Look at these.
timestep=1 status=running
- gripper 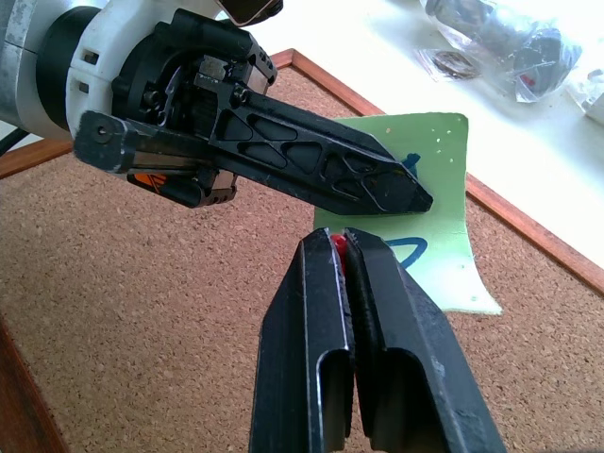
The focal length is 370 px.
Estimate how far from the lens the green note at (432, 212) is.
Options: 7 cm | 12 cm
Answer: 12 cm
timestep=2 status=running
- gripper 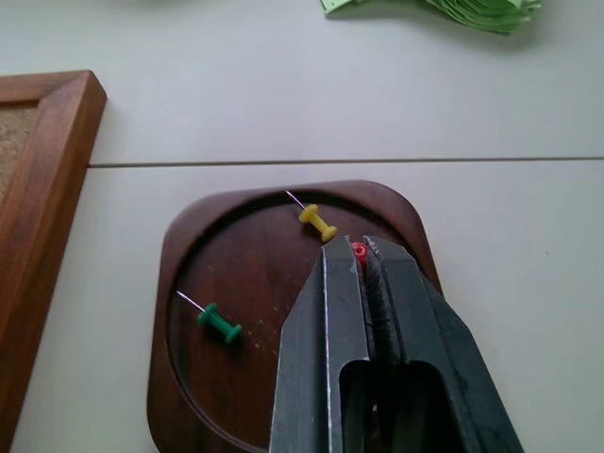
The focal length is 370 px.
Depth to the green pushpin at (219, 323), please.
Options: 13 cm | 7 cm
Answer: 13 cm
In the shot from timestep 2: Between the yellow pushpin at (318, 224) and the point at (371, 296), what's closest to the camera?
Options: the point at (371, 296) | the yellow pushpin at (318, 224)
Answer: the point at (371, 296)
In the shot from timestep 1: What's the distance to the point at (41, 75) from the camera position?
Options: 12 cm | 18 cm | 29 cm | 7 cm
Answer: 12 cm
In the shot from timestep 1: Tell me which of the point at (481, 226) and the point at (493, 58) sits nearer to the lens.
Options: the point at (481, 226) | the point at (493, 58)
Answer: the point at (481, 226)
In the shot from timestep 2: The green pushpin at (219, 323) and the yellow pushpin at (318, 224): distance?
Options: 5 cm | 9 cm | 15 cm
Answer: 5 cm
